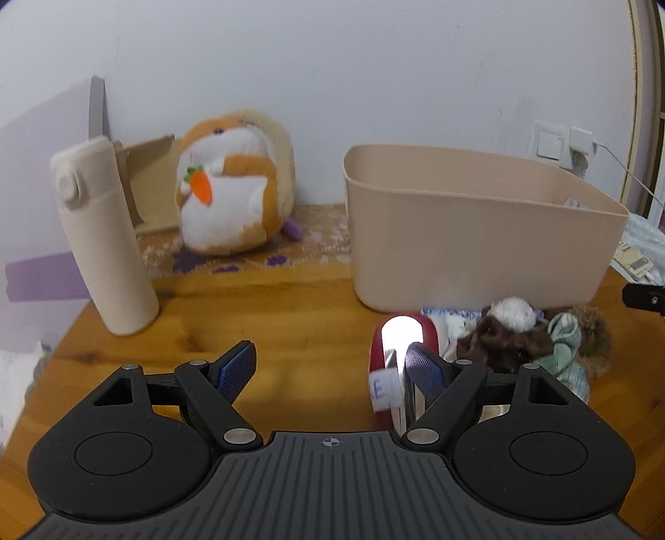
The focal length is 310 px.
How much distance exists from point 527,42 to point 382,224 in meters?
0.523

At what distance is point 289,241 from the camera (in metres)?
0.392

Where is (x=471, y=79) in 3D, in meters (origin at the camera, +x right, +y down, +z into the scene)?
(0.235, -0.323, 0.407)

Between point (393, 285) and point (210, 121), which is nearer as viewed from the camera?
point (393, 285)

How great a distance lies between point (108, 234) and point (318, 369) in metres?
0.199

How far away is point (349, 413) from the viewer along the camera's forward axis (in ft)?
0.612

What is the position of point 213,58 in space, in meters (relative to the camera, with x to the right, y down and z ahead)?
(-0.180, -0.324, 0.364)

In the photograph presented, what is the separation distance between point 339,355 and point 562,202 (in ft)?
1.129

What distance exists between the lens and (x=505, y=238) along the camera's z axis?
0.202 metres

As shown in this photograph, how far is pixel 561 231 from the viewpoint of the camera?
19.3 cm

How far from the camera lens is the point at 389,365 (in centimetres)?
17.4

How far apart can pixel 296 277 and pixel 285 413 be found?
6.37 inches

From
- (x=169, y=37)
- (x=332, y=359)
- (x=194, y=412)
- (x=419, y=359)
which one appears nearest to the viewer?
(x=194, y=412)

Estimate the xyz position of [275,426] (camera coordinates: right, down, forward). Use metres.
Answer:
(-0.036, 0.099, 0.178)

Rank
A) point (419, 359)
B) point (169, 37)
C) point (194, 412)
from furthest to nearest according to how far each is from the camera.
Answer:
point (169, 37), point (419, 359), point (194, 412)

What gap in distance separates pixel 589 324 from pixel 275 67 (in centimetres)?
50.5

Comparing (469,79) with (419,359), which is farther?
(469,79)

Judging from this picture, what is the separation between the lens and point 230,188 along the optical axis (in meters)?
0.304

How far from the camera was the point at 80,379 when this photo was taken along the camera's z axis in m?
0.192

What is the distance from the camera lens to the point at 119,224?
8.21 inches

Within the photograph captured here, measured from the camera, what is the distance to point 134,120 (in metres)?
0.393

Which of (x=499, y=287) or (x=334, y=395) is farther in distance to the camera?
(x=499, y=287)

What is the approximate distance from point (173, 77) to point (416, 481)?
21.26 inches
